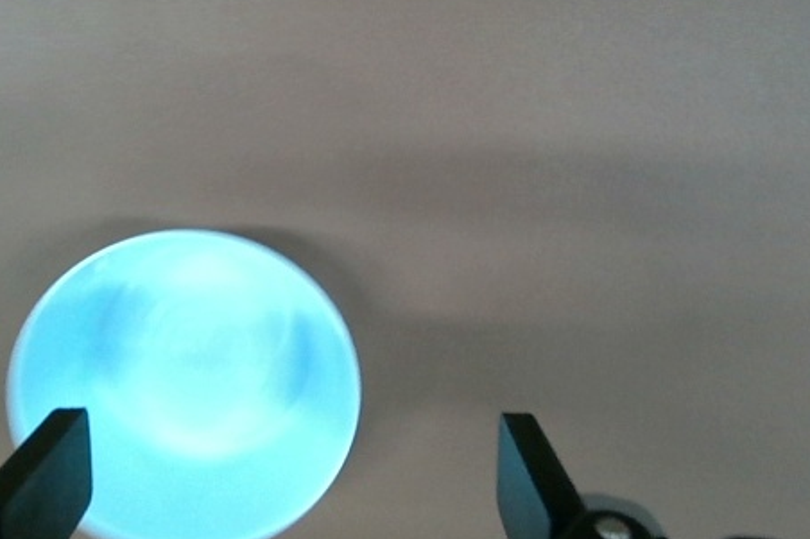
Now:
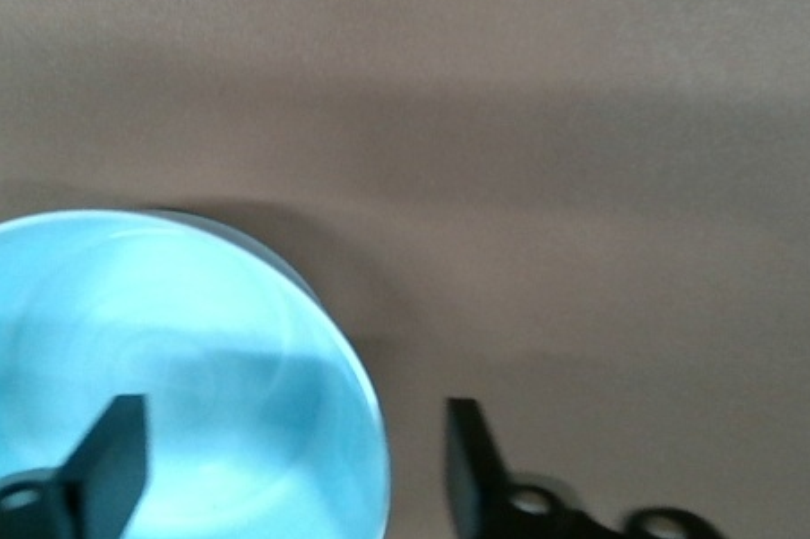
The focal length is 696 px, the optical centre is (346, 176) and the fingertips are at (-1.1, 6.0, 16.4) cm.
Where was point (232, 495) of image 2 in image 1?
[248, 427]
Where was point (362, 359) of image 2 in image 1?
[348, 329]
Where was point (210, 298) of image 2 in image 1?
[241, 290]
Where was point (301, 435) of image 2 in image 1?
[299, 383]
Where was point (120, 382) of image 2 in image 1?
[175, 349]
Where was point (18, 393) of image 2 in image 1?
[106, 356]
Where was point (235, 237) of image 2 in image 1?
[263, 249]
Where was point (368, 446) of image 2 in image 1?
[345, 390]
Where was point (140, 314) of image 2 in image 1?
[192, 302]
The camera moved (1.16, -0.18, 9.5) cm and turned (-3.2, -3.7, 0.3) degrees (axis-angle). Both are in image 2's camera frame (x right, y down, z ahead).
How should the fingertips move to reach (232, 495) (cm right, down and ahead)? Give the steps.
Same point in image 1: (248, 427)
Lens distortion: small
With the camera's turn undone = (248, 427) rotated by (3.2, 3.7, -0.3) degrees = (296, 383)
Parallax in y = 383 - 495 = -112 px
Pixels from centre = 383 - 176 = 207 px
Depth = (focal length * move down - pixels from centre * move ahead) / parallax = (696 * (-0.18) - 207 * 9.5) / (-112) = (-125.28 - 1966.5) / (-112) = -2091.78 / (-112) = 18.7 cm
Right of the camera = (x - centre x) * depth / focal length = (232 - 346) * 18.7 / 696 = -3.1 cm
Down from the camera = (y - centre y) * depth / focal length = (495 - 176) * 18.7 / 696 = 8.6 cm
Offset = (right, down, depth) - fingertips = (-3.1, 8.6, 18.7) - (-1.1, 6.0, 16.4) = (-2.0, 2.6, 2.3) cm
Is that point where the fingertips would close? no
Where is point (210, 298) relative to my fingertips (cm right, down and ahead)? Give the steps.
Same point in image 1: (241, 290)
Lens distortion: small
With the camera's turn undone = (241, 290) rotated by (3.2, 3.7, -0.3) degrees = (288, 250)
Parallax in x = 288 - 210 = 78 px
Pixels from centre = 288 - 346 = -58 px
Depth = (focal length * move right - pixels from centre * move ahead) / parallax = (696 * 1.16 - (-58) * 9.5) / 78 = (807.36 - (-551)) / 78 = 1358.36 / 78 = 17.4 cm
Right of the camera = (x - centre x) * depth / focal length = (210 - 346) * 17.4 / 696 = -3.4 cm
Down from the camera = (y - centre y) * depth / focal length = (298 - 176) * 17.4 / 696 = 3.0 cm
Offset = (right, down, depth) - fingertips = (-3.4, 3.0, 17.4) - (-1.1, 6.0, 16.4) = (-2.3, -3.0, 1.0) cm
Is that point where the fingertips would close? no
